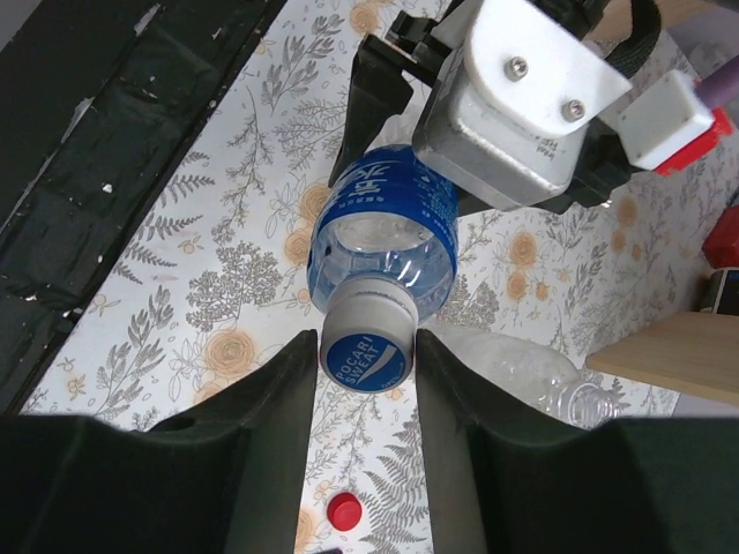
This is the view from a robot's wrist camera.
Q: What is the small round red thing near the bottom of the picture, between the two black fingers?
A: It looks like a red bottle cap lying on the patterned surface.
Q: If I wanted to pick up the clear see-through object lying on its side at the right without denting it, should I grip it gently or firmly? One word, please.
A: Gently
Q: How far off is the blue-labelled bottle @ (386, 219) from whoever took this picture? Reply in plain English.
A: It's about 6.8 inches away.
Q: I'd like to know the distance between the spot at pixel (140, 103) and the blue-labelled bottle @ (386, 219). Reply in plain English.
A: Straight line: 10.5 inches.
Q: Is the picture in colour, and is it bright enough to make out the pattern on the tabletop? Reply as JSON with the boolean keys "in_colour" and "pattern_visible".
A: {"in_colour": true, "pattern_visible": true}
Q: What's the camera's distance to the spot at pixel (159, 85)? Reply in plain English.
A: 13.5 inches or so.
